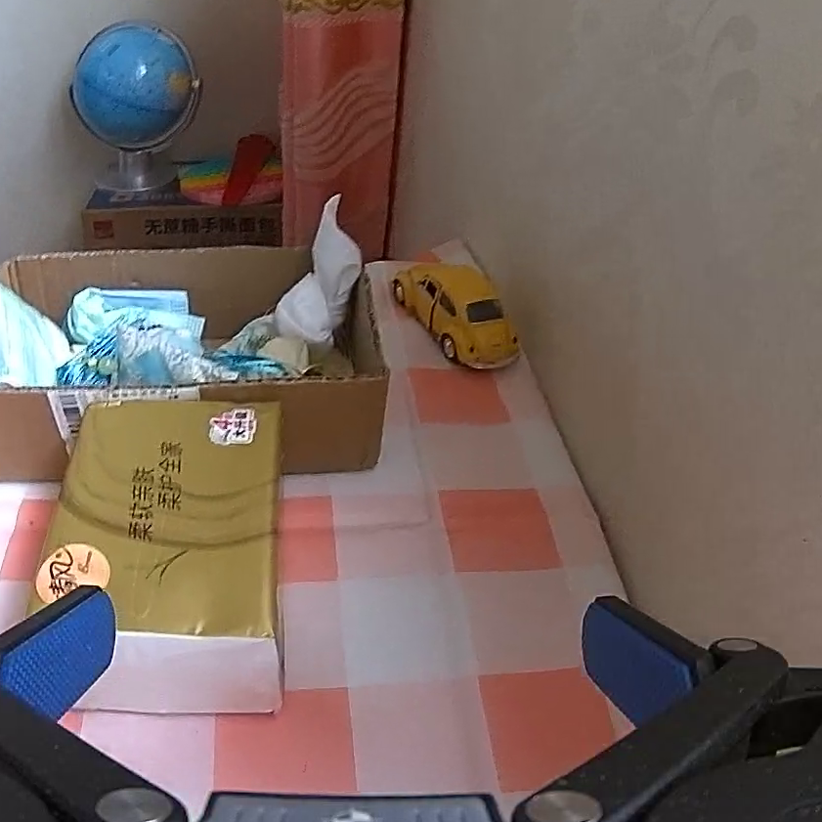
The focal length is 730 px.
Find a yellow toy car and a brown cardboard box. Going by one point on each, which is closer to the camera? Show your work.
Yellow toy car: at (454, 303), depth ≈ 46.7 cm
Brown cardboard box: at (10, 431), depth ≈ 34.4 cm
Depths: 34.4 < 46.7
Closer: brown cardboard box
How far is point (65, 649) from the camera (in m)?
0.113
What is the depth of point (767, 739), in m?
0.076
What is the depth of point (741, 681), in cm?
7.7
